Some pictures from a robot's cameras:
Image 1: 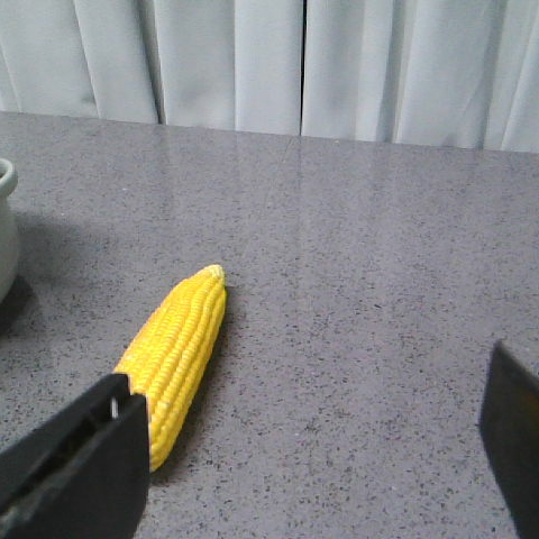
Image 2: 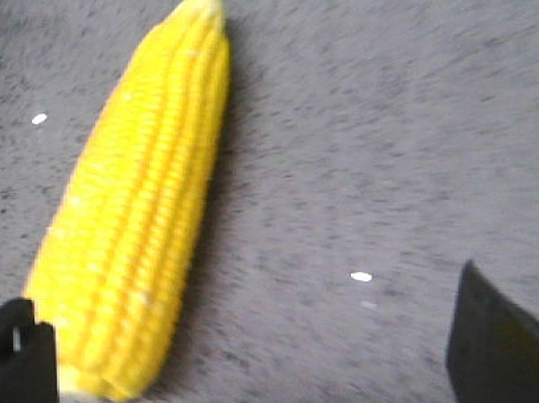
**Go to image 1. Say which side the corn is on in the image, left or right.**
left

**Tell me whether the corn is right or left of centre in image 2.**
left

